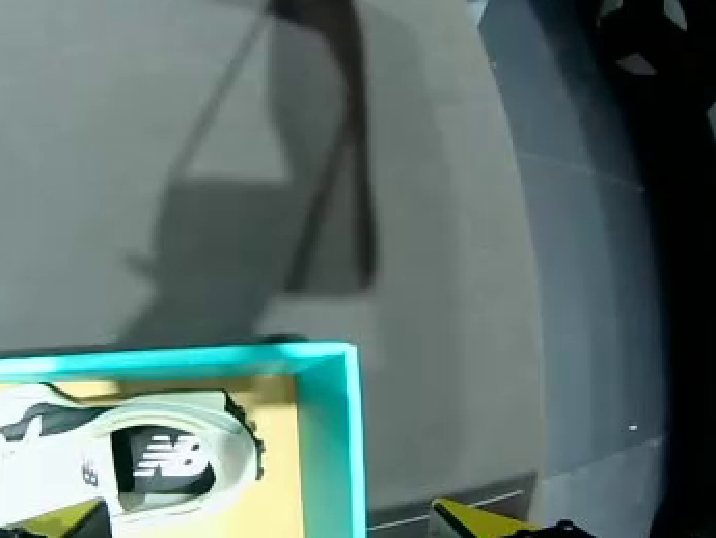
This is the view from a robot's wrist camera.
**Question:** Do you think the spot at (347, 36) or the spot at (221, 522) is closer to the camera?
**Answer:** The spot at (221, 522).

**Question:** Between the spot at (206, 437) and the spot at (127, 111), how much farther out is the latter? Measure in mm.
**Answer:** 119 mm.

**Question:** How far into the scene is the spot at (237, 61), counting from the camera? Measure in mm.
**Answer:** 408 mm.

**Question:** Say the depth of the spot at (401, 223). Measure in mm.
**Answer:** 430 mm.

